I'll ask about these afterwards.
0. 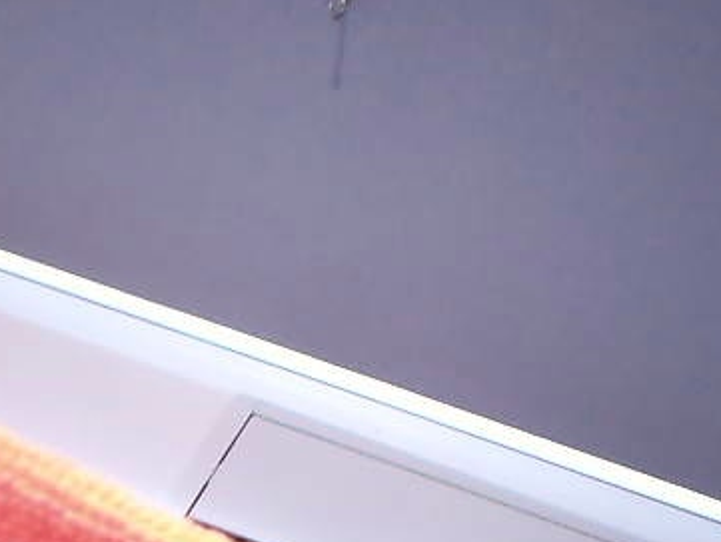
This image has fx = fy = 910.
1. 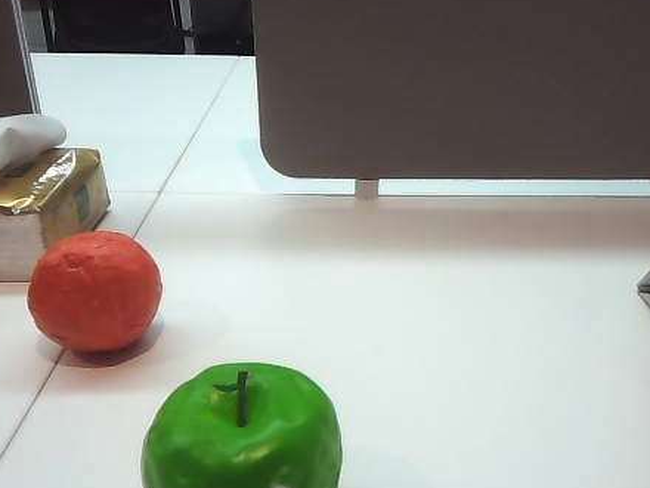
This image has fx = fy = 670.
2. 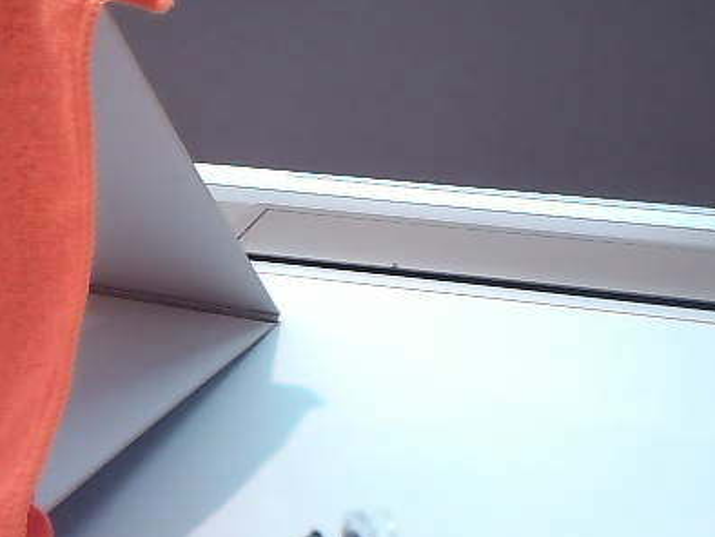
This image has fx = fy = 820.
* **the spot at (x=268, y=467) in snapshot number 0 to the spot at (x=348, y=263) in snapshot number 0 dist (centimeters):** 11.0
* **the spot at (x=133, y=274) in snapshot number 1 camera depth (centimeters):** 39.3
